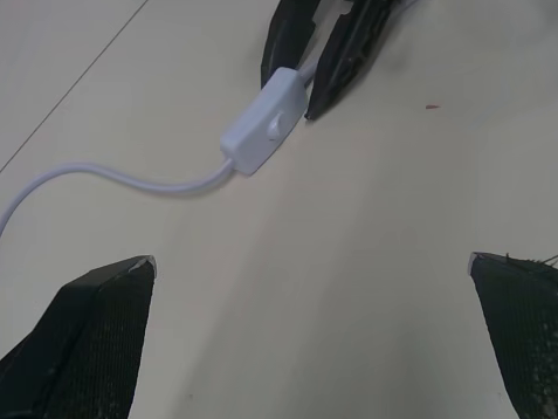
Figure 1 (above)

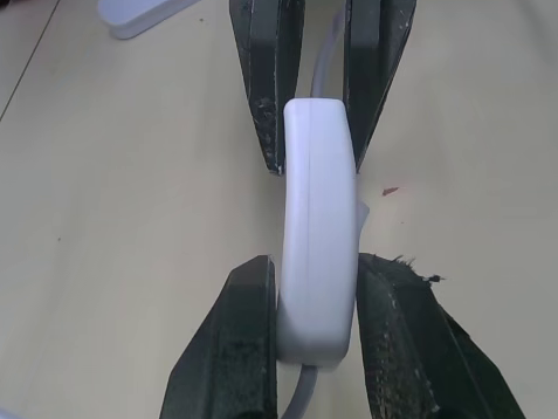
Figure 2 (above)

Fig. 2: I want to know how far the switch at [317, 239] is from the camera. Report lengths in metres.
I'd estimate 0.082 m.

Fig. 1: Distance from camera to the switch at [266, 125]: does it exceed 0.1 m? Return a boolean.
true

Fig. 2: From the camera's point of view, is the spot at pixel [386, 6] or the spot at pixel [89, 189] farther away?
Looks like the spot at pixel [89, 189].

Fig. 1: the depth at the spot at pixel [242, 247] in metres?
Around 0.225 m.

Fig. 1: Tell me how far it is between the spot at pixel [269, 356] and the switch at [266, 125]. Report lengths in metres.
Best guess: 0.113 m.

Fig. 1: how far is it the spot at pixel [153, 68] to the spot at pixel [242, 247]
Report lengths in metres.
About 0.159 m.

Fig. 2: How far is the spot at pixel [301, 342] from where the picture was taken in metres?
It's roughly 0.079 m from the lens.

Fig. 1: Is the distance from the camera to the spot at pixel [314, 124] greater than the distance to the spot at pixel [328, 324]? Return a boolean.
true

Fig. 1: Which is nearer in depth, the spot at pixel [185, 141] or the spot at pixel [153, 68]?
I'd say the spot at pixel [185, 141].

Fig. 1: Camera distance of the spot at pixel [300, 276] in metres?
Roughly 0.210 m from the viewpoint.

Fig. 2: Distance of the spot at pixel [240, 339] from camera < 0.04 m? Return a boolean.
false

